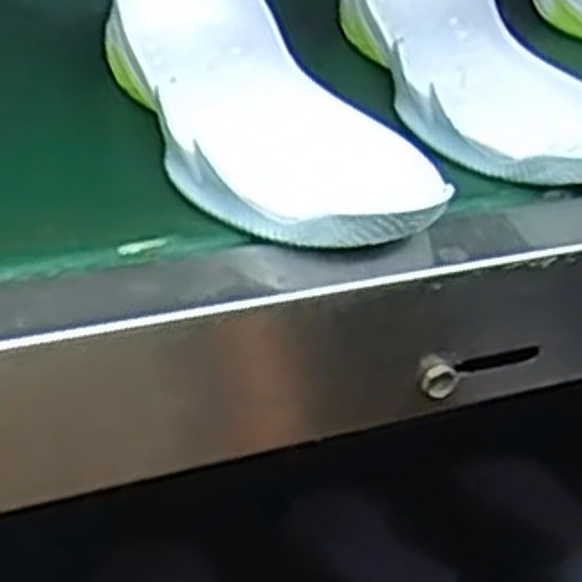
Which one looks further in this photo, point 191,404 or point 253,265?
point 191,404

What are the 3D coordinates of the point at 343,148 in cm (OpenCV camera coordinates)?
(2.3, -6.4, 51.4)

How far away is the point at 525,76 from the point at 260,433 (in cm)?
38.4

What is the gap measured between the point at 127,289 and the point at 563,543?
0.538m

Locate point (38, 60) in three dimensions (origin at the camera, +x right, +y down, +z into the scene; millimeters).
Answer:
(-129, -119, 600)

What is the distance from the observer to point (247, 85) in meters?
0.552

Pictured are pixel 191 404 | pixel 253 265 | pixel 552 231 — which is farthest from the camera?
pixel 191 404

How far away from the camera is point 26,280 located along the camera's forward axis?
0.444 m

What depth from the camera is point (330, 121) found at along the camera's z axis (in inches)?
20.83

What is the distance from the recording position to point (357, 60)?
69.2 centimetres

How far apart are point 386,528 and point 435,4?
0.390 m

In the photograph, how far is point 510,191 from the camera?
1.751ft

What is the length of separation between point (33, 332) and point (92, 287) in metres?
0.033

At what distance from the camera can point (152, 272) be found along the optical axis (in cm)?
45.2

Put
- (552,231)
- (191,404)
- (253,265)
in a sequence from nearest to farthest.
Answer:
1. (253,265)
2. (552,231)
3. (191,404)

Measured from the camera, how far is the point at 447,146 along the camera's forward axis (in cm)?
54.8

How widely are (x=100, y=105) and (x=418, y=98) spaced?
0.155m

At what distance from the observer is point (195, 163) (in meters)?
0.487

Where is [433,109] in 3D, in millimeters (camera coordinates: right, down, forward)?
(68, -88, 551)

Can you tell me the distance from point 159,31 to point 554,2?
27.3 cm

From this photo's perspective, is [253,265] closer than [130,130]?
Yes

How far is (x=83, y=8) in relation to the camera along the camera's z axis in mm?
674

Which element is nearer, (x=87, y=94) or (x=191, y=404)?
(x=87, y=94)
